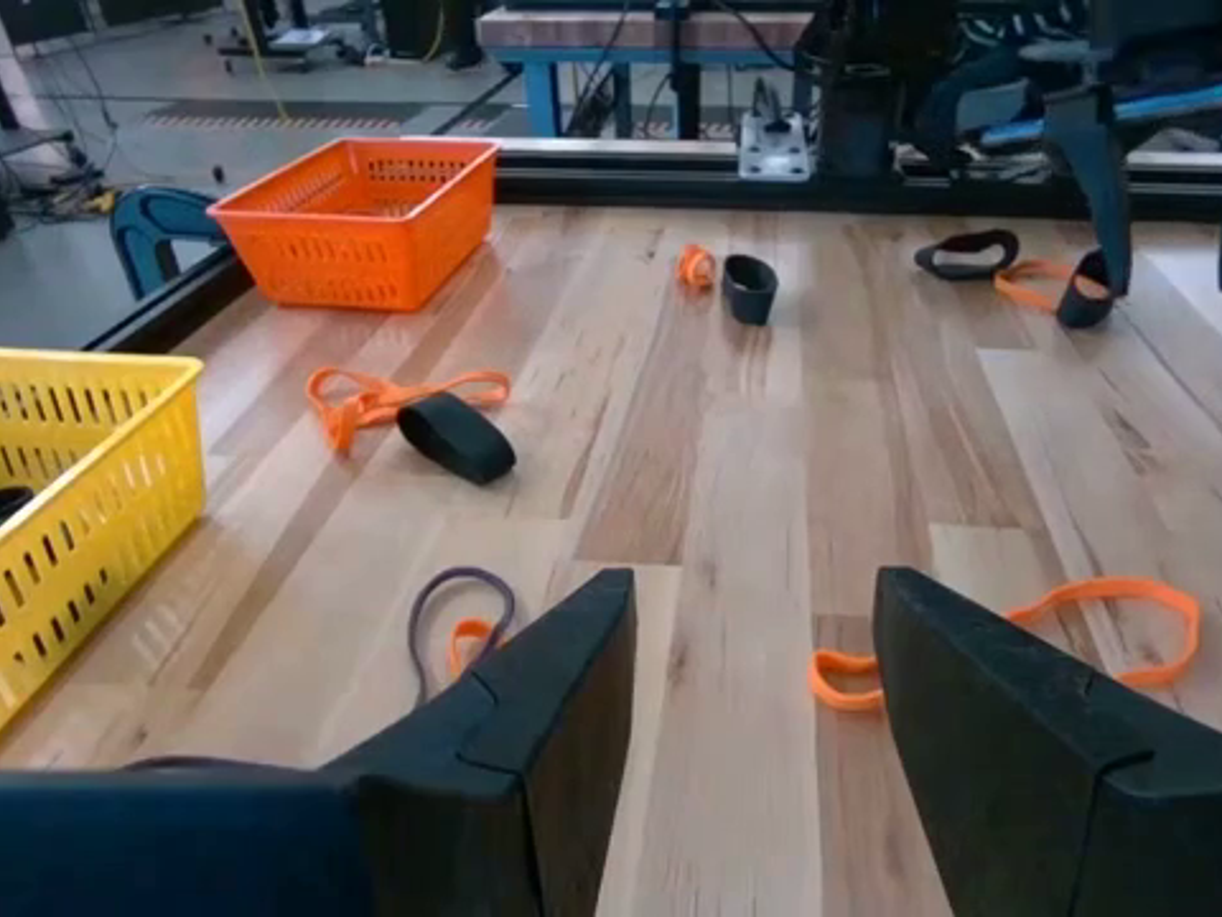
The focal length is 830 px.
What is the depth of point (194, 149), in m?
3.762
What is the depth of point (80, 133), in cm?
384.1
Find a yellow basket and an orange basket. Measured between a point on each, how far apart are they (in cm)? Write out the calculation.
Yellow basket: at (70, 424), depth ≈ 30.1 cm
Orange basket: at (355, 230), depth ≈ 42.2 cm
Difference across the image ≈ 12.0 cm
Depth difference = 42.2 - 30.1 = 12.1 cm
Straight-line distance = √(difference across the image² + depth difference²) = √(12.0² + 12.1²) = 17.0 cm
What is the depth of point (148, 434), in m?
0.266
